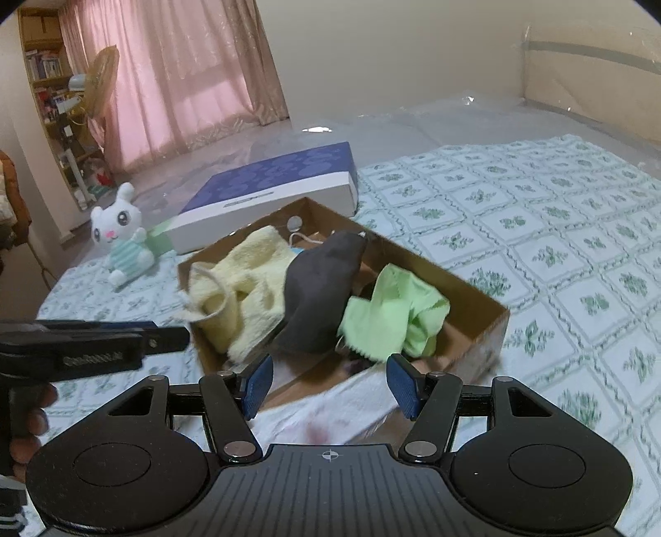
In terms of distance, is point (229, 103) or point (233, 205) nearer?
point (233, 205)

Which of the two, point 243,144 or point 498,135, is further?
point 243,144

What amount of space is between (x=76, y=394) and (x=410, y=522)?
0.49 meters

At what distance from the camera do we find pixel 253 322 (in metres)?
0.27

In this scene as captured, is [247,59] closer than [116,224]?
No

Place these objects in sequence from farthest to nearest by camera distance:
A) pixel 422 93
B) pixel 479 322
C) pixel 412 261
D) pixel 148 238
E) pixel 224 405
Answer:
pixel 422 93
pixel 148 238
pixel 412 261
pixel 479 322
pixel 224 405

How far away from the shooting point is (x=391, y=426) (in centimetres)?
18.1

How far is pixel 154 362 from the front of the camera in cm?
34.4

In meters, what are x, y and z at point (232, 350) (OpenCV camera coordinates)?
(-0.090, 0.060, 0.274)

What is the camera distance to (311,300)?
0.24m

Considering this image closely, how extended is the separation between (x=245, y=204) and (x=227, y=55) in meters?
1.73

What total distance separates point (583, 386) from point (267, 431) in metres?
0.26

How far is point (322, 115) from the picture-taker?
1184 mm

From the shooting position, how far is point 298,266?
0.884ft

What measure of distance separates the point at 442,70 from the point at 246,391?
1.52 m

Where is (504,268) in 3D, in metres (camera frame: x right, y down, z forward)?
(0.202, -0.020, 0.316)

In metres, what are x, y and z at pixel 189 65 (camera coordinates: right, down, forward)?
(-0.905, -1.429, 1.469)

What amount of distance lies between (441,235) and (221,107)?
1.91 m

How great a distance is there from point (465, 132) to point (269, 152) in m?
0.63

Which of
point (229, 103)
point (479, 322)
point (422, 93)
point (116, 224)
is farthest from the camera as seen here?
point (229, 103)

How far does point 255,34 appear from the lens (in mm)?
1369

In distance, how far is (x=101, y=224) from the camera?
47.8 centimetres

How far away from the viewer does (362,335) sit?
0.25 metres
